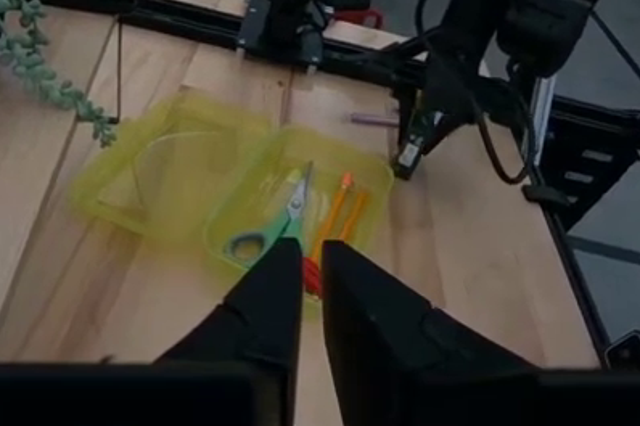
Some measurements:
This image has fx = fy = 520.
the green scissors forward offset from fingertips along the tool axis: 13.9 in
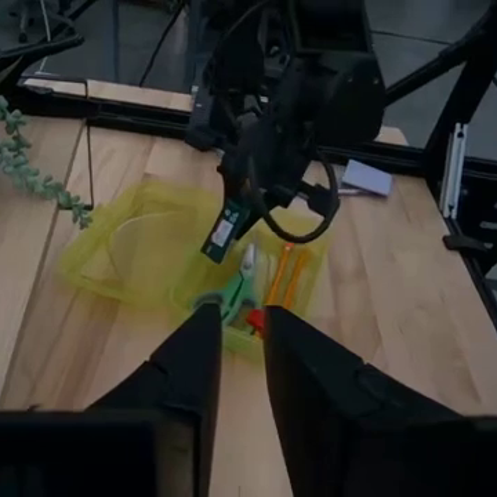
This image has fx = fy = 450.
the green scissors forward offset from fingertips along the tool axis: 14.6 in
